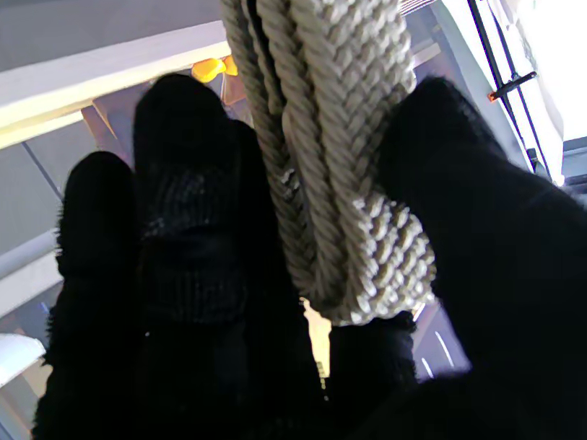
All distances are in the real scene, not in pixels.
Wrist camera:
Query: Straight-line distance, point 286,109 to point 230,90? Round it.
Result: ~47 centimeters
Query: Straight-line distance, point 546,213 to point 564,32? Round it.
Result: ~403 centimeters
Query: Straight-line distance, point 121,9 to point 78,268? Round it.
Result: ~48 centimeters
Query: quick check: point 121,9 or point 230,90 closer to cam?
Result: point 121,9
